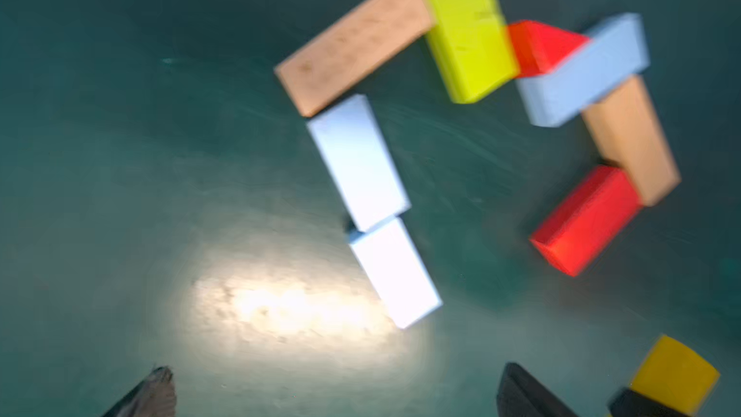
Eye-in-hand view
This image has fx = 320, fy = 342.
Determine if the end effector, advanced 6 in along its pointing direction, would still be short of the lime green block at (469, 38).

No

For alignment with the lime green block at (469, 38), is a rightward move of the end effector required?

Yes

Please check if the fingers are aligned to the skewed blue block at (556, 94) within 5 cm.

No

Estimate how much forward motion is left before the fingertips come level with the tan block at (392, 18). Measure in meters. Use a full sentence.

The approach-axis offset between the TCP and the tan block at (392, 18) is 0.102 m.

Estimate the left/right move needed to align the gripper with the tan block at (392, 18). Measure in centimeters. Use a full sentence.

To line the gripper up with the tan block at (392, 18), it needs to move 2.5 cm right.

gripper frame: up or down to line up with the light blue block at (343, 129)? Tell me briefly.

Move up.

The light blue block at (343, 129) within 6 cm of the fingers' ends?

No

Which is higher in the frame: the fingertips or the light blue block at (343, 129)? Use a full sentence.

In the frame, the light blue block at (343, 129) appears higher than the fingertips.

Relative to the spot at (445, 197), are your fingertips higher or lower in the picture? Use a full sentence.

The fingertips are lower in the picture.

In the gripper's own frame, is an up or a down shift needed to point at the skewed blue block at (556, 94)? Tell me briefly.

Shift up.

